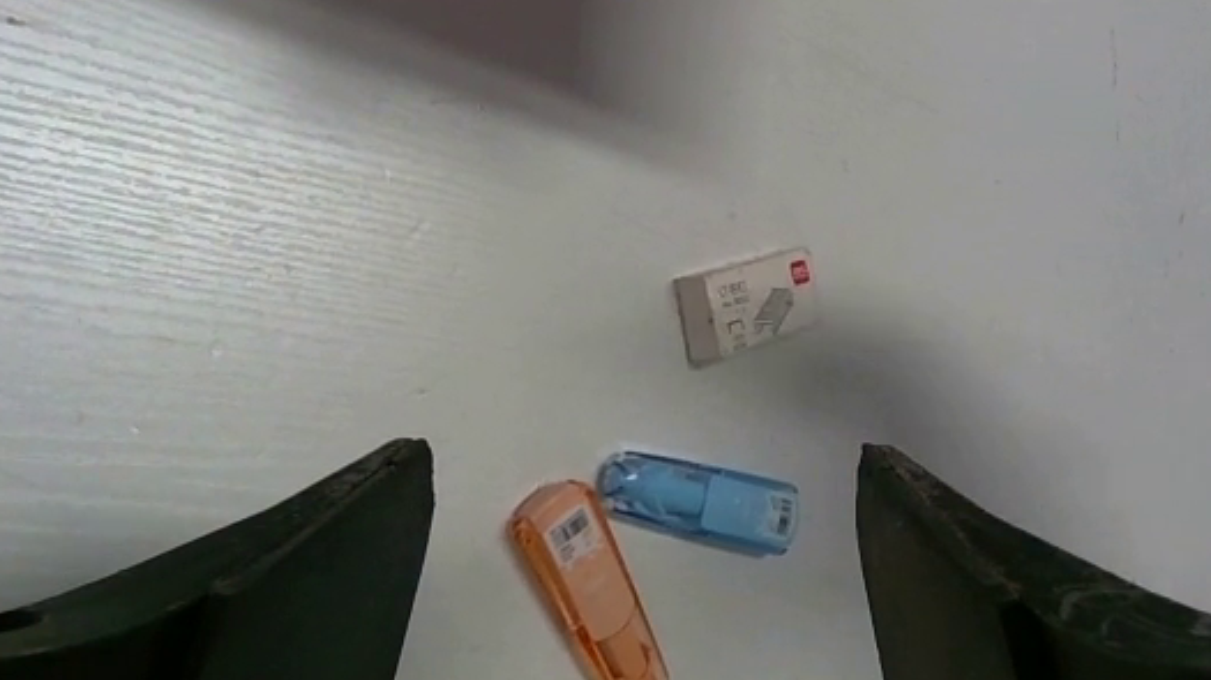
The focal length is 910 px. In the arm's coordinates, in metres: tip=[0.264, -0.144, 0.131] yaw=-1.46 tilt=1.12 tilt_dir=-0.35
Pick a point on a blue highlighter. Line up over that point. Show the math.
Blue highlighter: at (723, 508)
Spot straight below the gripper: (342, 442)
Offset right in the image ≈ 0.127 m
Offset up in the image ≈ -0.024 m
Image right, in the arm's axes = (cos(yaw), sin(yaw)) = (cos(-1.46), sin(-1.46)) = (0.111, -0.994)
Image up, in the arm's axes = (-sin(yaw), cos(yaw)) = (0.994, 0.111)
Move = offset right * image right + offset up * image up = 0.127 * (0.111, -0.994) + (-0.024) * (0.994, 0.111) = (-0.010, -0.129) m
Goal = tip + move = (0.264, -0.144) + (-0.010, -0.129) = (0.254, -0.273) m
Distance to move = sqrt((-0.010)^2 + (-0.129)^2) = 0.129 m
Lined up to begin with (within 0.02 m)? 0.129 >= 0.02, so no
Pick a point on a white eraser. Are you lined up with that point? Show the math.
White eraser: at (748, 305)
Spot straight below the gripper: (342, 442)
Offset right in the image ≈ 0.133 m
Offset up in the image ≈ 0.046 m
Image right, in the arm's axes = (cos(yaw), sin(yaw)) = (cos(-1.46), sin(-1.46)) = (0.111, -0.994)
Image up, in the arm's axes = (-sin(yaw), cos(yaw)) = (0.994, 0.111)
Move = offset right * image right + offset up * image up = 0.133 * (0.111, -0.994) + 0.046 * (0.994, 0.111) = (0.060, -0.127) m
Goal = tip + move = (0.264, -0.144) + (0.060, -0.127) = (0.324, -0.271) m
Distance to move = sqrt(0.060^2 + (-0.127)^2) = 0.140 m
Lined up (within 0.02 m)? 0.140 >= 0.02, so no
